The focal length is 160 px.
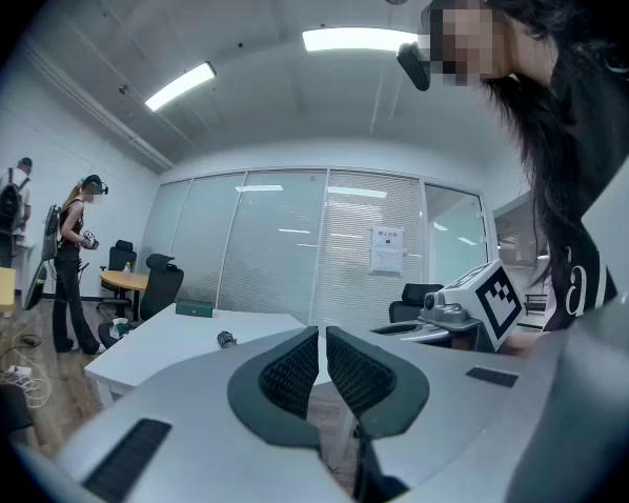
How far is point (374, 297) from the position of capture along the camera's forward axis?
4.614 feet

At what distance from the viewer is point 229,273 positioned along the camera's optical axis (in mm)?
1653

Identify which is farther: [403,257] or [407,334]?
[403,257]

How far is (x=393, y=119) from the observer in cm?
171.5

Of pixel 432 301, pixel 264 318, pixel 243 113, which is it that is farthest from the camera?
pixel 243 113

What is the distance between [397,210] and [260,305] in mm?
1731

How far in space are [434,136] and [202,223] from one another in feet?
11.204

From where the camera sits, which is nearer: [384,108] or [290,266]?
[290,266]

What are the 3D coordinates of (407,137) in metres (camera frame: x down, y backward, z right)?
(-1.532, -1.657, 1.233)

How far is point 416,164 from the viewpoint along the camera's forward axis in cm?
159.4

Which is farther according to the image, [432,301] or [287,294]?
[287,294]

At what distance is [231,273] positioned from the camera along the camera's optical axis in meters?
1.650

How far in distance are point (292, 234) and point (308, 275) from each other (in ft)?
1.495

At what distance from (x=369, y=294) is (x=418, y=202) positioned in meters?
1.127

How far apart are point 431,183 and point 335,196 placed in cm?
118.3

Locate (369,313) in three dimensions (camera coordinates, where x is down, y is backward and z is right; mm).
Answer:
(580, -1386, 515)

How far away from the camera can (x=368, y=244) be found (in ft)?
4.938

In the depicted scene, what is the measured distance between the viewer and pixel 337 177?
66.53 inches

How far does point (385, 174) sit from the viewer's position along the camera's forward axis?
160.8 cm

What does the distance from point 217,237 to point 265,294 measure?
0.933 metres

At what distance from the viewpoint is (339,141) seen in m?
1.769

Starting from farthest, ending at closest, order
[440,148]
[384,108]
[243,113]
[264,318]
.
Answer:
[243,113], [384,108], [440,148], [264,318]

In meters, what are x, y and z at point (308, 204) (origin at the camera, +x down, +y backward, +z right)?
(-0.507, -1.674, -0.064)
